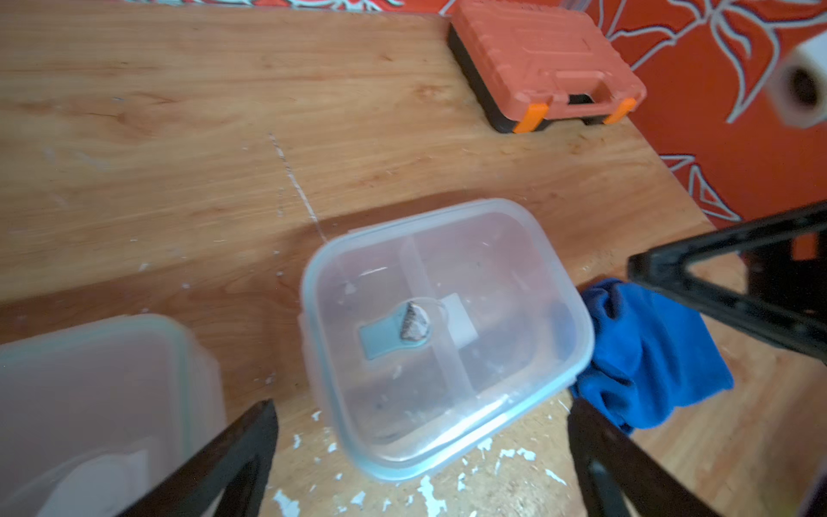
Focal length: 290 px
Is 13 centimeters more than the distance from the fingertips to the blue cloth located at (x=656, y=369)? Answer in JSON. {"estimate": false}
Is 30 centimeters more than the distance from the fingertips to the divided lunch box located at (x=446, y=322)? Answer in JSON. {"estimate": true}
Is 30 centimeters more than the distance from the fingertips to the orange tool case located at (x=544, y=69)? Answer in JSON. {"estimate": false}
